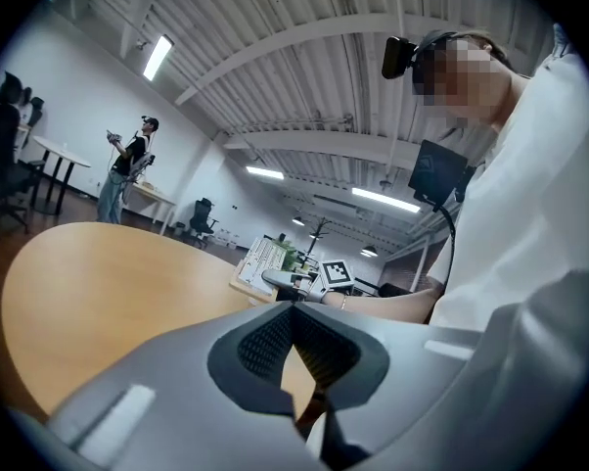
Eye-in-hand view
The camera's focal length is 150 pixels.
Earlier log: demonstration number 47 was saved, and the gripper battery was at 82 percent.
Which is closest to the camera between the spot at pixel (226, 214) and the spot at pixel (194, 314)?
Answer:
The spot at pixel (194, 314)
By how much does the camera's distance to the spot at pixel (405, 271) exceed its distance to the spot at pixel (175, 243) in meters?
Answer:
Approximately 2.62 meters
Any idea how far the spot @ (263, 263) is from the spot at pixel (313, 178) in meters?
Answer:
Approximately 4.03 meters
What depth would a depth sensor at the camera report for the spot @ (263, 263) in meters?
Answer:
Approximately 0.34 meters
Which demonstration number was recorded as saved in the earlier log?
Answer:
Demonstration number 47 was recorded as saved.
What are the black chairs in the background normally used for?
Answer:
They are normally used for sitting on.
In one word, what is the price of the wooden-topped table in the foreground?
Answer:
Unknown
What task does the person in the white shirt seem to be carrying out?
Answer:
The person seems to be using hand-held grippers at a table while wearing head-mounted equipment, possibly to record a demonstration.
